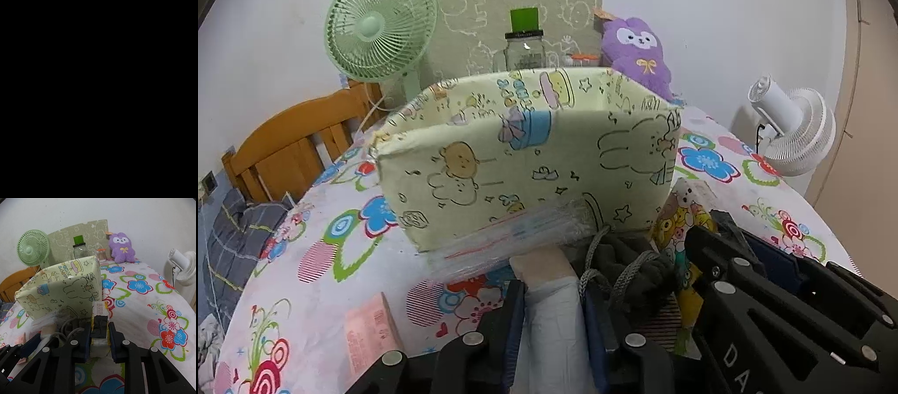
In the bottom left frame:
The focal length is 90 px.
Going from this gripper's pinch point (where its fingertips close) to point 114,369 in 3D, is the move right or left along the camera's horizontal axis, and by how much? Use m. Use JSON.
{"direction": "right", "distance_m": 0.020}

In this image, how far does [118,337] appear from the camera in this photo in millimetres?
85

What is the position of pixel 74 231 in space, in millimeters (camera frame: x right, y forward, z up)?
(-154, 490, 432)

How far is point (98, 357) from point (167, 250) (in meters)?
0.83

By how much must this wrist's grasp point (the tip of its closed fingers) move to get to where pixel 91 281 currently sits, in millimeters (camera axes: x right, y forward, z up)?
(-14, 14, 67)

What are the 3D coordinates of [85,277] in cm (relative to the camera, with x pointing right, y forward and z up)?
(-1.9, 13.8, 2.8)

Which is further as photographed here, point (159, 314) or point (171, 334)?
point (159, 314)

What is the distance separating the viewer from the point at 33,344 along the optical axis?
0.10m

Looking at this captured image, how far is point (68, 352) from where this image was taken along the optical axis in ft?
0.20

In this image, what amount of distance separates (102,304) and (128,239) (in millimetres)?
509

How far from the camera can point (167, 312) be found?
0.536 ft

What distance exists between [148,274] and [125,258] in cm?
18.8

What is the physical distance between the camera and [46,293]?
5.94 inches

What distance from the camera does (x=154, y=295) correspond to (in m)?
0.22

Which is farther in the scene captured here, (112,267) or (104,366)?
(112,267)

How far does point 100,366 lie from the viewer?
0.11 m

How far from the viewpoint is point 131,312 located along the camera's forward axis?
0.19 m

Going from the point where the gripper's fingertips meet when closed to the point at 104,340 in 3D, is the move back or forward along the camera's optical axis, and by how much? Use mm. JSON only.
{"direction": "back", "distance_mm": 39}

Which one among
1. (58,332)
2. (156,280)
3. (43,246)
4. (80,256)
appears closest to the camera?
(58,332)

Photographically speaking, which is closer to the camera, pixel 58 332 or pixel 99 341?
pixel 99 341

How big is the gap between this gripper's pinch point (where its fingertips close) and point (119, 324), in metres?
0.06

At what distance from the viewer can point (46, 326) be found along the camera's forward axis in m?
0.14

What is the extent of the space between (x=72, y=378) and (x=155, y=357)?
63 mm

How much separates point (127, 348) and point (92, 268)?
136 mm

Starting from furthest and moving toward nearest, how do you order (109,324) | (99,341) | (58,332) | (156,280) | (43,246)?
(43,246) > (156,280) > (58,332) > (109,324) > (99,341)

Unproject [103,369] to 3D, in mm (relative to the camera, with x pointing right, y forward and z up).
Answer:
(8, 105, -108)

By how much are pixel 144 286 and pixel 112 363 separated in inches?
9.22
